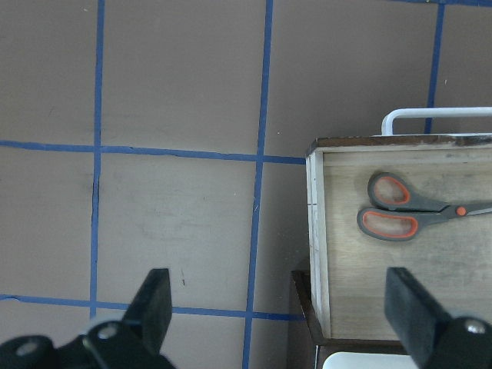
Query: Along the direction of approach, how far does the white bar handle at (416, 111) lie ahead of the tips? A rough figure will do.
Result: 25 centimetres
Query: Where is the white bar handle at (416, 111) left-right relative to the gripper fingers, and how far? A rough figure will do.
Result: right: 16 centimetres
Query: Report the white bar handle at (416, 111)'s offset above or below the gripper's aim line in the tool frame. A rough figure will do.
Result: up: 7 centimetres
